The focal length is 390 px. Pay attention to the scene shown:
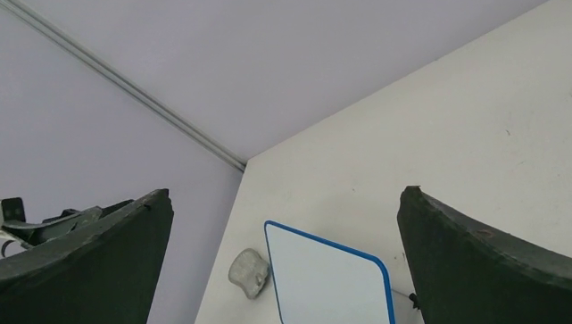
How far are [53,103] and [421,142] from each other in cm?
91.3

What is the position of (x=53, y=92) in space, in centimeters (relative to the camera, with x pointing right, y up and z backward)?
(-61.0, 18.3, -100.4)

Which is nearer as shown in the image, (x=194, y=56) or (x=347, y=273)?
(x=347, y=273)

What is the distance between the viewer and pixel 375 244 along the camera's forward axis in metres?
0.70

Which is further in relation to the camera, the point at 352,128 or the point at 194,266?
the point at 194,266

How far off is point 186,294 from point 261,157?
18.30 inches

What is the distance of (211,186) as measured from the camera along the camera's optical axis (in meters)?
1.21

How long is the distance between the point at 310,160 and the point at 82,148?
59.8cm

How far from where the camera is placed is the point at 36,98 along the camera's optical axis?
3.189 ft

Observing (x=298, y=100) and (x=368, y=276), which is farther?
(x=298, y=100)

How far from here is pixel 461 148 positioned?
0.67 metres

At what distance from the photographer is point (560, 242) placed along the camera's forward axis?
0.47 m

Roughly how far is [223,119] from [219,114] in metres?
0.02

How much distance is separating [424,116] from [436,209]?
0.72 meters

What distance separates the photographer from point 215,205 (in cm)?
119.4

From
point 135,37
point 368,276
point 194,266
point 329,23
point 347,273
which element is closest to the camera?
point 368,276

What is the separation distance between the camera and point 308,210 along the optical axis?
2.966 feet

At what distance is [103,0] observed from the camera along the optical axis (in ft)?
3.07

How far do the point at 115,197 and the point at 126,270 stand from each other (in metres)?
0.99

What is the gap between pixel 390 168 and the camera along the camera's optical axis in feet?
2.55

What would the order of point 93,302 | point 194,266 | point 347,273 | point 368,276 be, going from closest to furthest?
point 93,302
point 368,276
point 347,273
point 194,266

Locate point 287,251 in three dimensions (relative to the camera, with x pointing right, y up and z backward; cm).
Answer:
(0.3, -14.5, -63.6)

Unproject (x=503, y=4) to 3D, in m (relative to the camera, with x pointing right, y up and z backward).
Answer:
(0.426, 0.309, -0.734)
